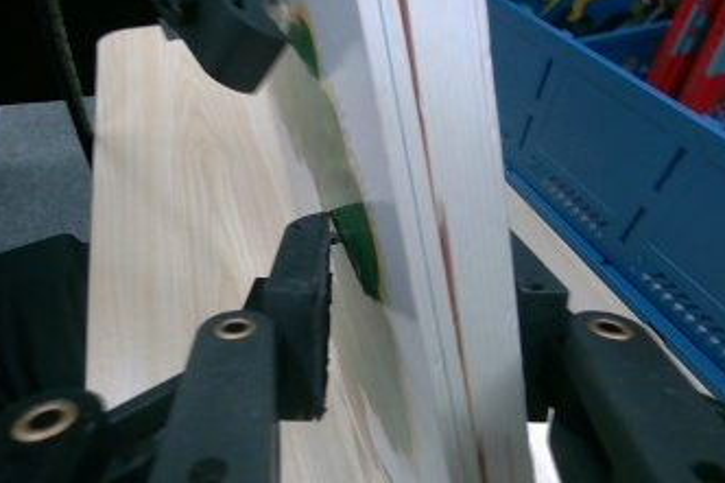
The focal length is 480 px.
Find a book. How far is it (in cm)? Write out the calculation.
Pixel: (684, 31)
Edges: (675, 12), (708, 29)
Span in the image = √((708 − 675)² + (29 − 12)²) = 37 px
Actual span ≈ 2.0 cm
Distance from the camera = focal length × actual span ÷ span in the image = 480 × 2.0 ÷ 37 = 25.9 cm
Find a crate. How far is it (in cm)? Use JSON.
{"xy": [671, 191], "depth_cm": 20.7}
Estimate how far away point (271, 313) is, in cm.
7.4
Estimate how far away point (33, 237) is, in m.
1.079
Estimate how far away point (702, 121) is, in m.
0.188
